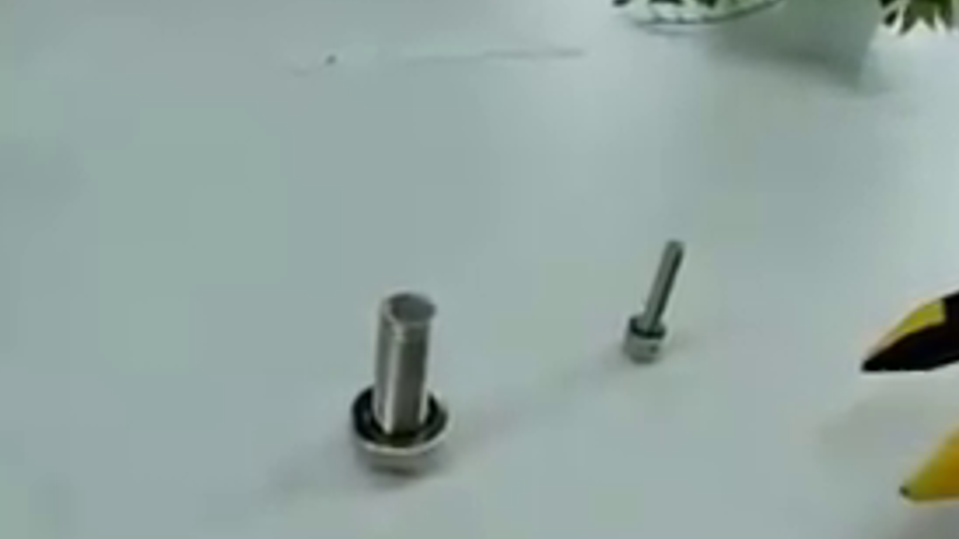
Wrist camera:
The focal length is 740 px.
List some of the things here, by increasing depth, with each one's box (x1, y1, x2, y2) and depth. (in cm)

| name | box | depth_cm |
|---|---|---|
| large metal bolt | [350, 294, 448, 472] | 26.4 |
| small metal bolt | [623, 238, 686, 364] | 34.3 |

